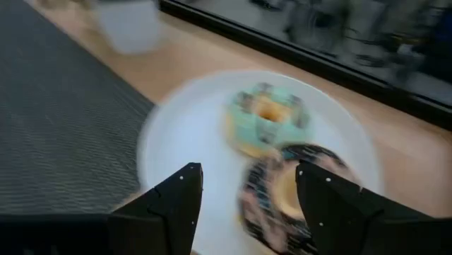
[request] how far sideways is the white plate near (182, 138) from the tool tip
[reply] Just about 5.1cm left.
[request] What's the forward offset of the white plate from the fingertips along the tool axis?
[reply] Still 9.4cm.
[request] How far forward along the gripper's axis does the donut near (267, 117) sit relative to the gripper's fingertips?
[reply] Around 10.7cm forward.
[request] You're trying to reach the donut near (267, 117). Move left or right?
[reply] Right, no doubt.
